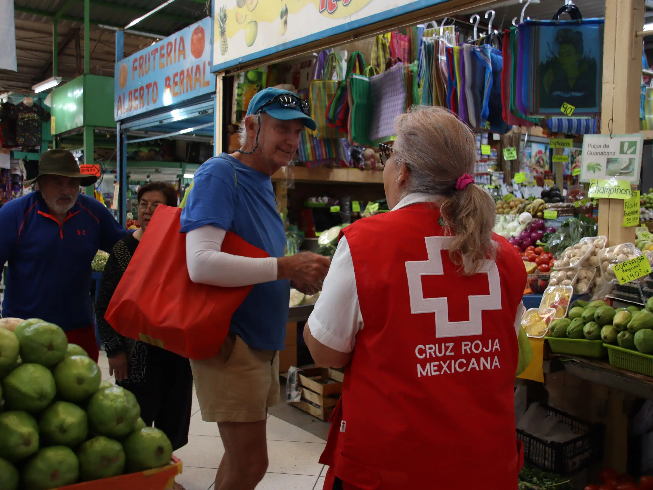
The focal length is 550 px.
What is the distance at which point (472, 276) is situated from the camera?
125cm

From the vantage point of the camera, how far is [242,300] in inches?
70.6

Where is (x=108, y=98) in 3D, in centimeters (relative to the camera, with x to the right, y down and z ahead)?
(-281, -189, 710)

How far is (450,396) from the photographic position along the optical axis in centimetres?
120

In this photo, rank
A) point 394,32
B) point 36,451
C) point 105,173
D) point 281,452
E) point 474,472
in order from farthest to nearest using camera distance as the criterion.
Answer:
1. point 105,173
2. point 394,32
3. point 281,452
4. point 474,472
5. point 36,451

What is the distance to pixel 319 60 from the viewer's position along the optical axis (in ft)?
14.0

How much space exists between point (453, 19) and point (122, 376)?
3.22 metres

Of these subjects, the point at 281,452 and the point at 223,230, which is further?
the point at 281,452

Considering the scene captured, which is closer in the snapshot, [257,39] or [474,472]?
[474,472]

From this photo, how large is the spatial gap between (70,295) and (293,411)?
6.39ft

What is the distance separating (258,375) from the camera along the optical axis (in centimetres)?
192

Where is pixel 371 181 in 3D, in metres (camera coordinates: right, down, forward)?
(0.45, -0.63, 5.49)

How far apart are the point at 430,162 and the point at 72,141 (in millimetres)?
10824

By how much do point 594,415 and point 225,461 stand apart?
1.98 m

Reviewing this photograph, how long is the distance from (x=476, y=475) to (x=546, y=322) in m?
1.41

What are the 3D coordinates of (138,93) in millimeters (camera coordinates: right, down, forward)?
(-1979, -1596, 5788)

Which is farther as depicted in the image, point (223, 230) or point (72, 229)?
point (72, 229)

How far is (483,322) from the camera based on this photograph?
1.25 metres

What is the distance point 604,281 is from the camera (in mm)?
2633

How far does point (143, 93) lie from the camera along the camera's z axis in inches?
224

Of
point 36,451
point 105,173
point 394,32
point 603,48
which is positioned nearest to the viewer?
point 36,451

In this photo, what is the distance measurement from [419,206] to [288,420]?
309 centimetres

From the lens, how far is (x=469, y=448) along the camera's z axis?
1.21 meters
